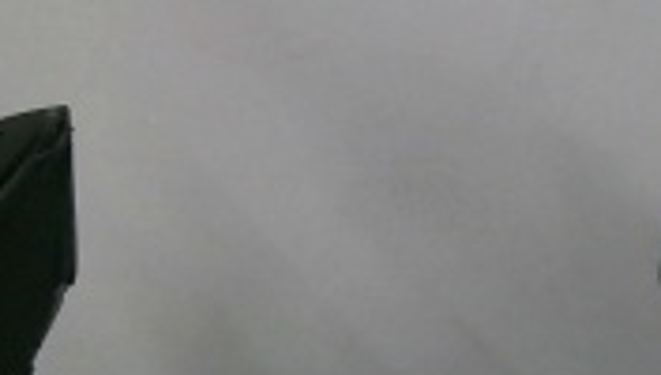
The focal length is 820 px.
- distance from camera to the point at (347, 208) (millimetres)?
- Somewhere near 151 millimetres.
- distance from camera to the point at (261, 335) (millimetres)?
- Somewhere near 139 millimetres.
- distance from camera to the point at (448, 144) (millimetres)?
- Somewhere near 157 millimetres.
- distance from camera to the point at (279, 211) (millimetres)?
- Somewhere near 151 millimetres.
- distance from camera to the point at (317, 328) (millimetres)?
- Somewhere near 139 millimetres.
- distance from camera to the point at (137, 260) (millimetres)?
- Somewhere near 147 millimetres.
